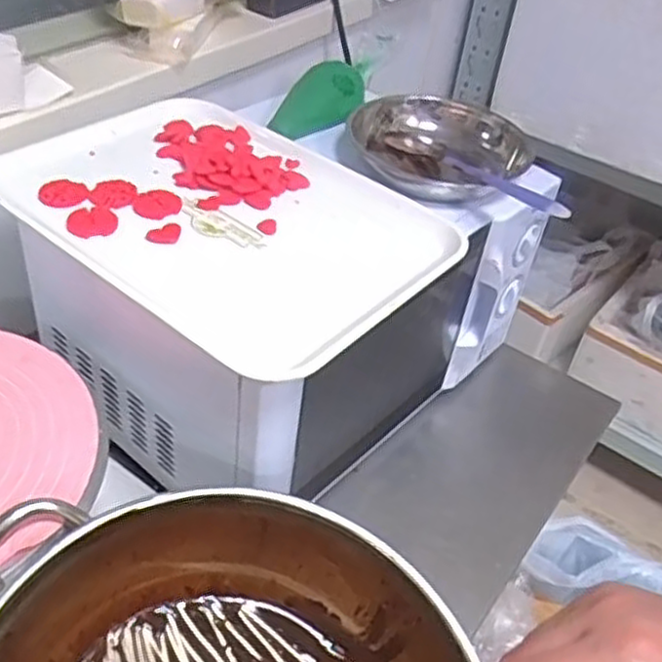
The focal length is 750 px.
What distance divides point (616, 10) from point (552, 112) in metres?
0.218

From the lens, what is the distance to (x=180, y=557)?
0.585 m

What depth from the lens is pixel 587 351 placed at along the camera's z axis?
170.1 centimetres

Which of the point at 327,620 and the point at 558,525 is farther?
the point at 558,525

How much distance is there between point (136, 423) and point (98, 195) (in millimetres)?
219

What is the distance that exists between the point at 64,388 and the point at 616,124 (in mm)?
1051

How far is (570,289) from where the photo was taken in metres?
1.732

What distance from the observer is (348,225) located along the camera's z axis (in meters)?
0.681

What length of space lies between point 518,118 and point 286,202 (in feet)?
2.812

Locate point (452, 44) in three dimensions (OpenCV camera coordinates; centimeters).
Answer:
(22.3, -52.4, 136.9)

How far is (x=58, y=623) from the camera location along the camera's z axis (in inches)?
21.09

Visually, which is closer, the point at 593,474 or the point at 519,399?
the point at 519,399

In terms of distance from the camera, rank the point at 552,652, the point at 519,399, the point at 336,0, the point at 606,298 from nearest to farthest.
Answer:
1. the point at 552,652
2. the point at 519,399
3. the point at 336,0
4. the point at 606,298

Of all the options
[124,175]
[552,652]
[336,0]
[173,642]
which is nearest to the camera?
[552,652]

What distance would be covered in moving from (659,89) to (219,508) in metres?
1.023

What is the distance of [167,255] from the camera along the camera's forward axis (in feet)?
1.996

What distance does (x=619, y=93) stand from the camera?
1.249 metres

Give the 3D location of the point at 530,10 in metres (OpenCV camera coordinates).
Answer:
(0.335, -0.538, 1.259)

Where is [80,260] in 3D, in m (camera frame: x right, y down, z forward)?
(-0.196, -0.055, 0.579)

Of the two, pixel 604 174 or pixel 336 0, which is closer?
pixel 336 0

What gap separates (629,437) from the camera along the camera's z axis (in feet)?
5.754

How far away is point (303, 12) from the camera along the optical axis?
1.013 m

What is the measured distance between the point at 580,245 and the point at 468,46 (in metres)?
0.553
